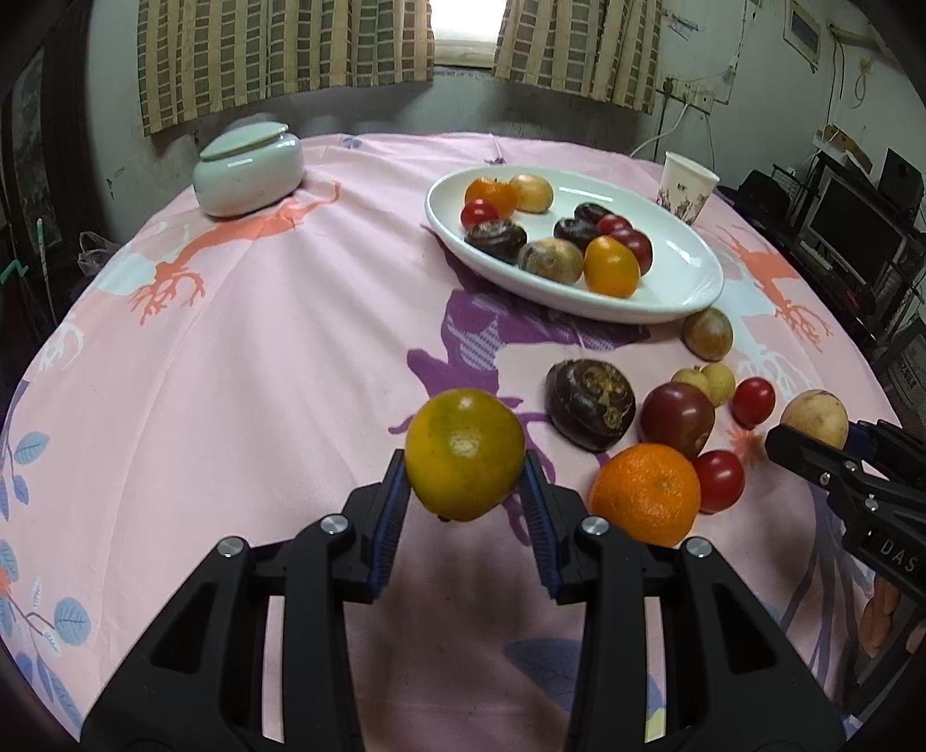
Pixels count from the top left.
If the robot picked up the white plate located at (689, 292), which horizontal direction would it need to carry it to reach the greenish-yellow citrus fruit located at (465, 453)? left
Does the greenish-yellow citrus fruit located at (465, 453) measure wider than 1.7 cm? yes
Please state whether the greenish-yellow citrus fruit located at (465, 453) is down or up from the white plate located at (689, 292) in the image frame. down
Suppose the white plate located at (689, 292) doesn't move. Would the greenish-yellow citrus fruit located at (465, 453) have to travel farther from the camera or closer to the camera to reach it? farther
